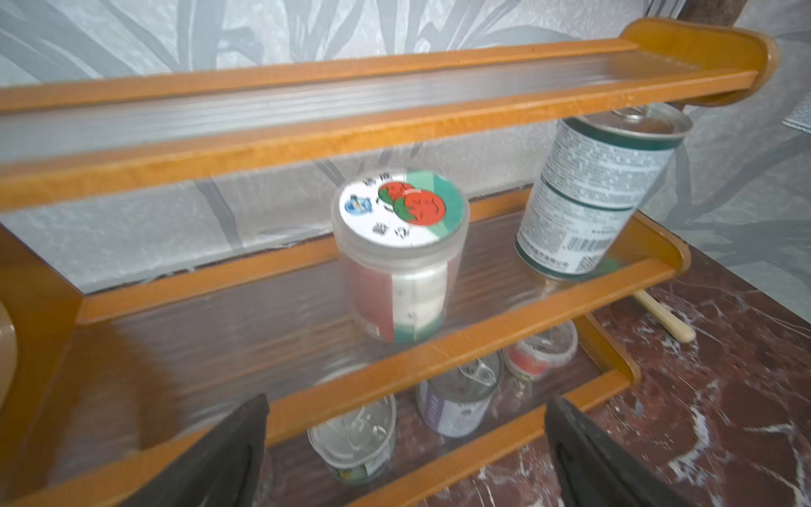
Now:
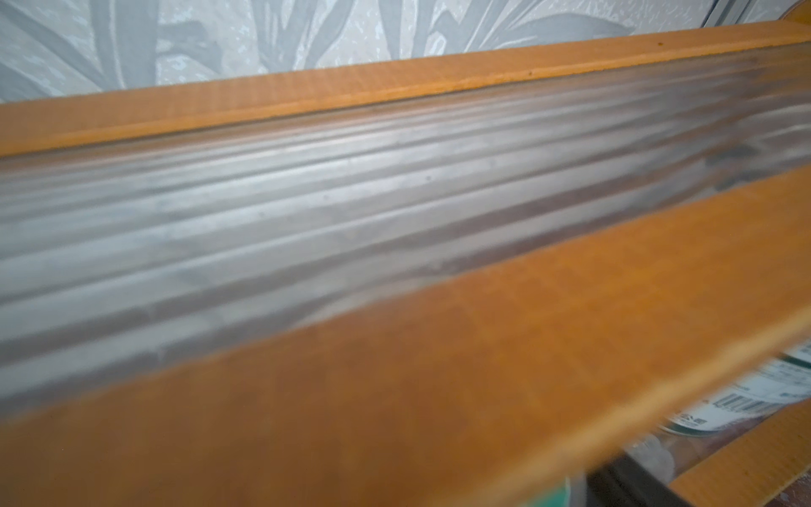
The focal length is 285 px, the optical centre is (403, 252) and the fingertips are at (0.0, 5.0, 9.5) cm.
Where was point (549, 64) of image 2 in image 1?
[469, 57]
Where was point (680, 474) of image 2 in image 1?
[552, 294]
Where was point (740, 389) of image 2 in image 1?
[574, 232]
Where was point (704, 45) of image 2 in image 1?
[560, 50]
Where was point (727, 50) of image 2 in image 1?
[573, 54]
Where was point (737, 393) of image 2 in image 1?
[574, 235]
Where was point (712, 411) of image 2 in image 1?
[568, 254]
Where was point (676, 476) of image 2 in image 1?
[550, 296]
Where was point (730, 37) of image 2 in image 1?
[576, 46]
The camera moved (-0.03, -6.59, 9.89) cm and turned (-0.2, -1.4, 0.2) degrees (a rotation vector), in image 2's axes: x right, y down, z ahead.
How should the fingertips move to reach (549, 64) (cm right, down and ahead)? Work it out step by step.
In image 1: (469, 57)
Lens distortion: small
With the camera's turn undone = (469, 57) rotated by (0.2, 1.4, -0.2) degrees = (476, 54)
Parallax in x = 476 - 549 = -73 px
Pixels from centre = 476 - 403 = 73 px
Depth = (focal length * move right - pixels from centre * move ahead) / parallax = (285 * (-0.03) - 73 * 9.89) / (-73) = (-8.55 - 721.97) / (-73) = -730.52 / (-73) = 10.0 cm
Right of the camera: about 5.1 cm
Down from the camera: about -6.2 cm
From the fingertips = (right, down, depth) - fingertips = (5.1, -6.2, 10.0) - (0.0, 5.0, 9.5) = (5.1, -11.2, 0.5) cm
Would the fingertips close on that exact spot? no
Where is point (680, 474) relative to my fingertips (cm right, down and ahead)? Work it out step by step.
In image 1: (552, 294)
Lens distortion: small
With the camera's turn undone = (552, 294) rotated by (0.2, 1.4, -0.2) degrees = (561, 293)
Parallax in y = 293 - 474 = -181 px
Pixels from centre = 293 - 252 = 41 px
Depth = (focal length * move down - pixels from centre * move ahead) / parallax = (285 * (-6.59) - 41 * 9.89) / (-181) = (-1878.15 - 405.49) / (-181) = -2283.64 / (-181) = 12.6 cm
Right of the camera: about 12.3 cm
Down from the camera: about 9.2 cm
From the fingertips = (right, down, depth) - fingertips = (12.3, 9.2, 12.6) - (0.0, 5.0, 9.5) = (12.3, 4.2, 3.1) cm
Would the fingertips close on that exact spot? no
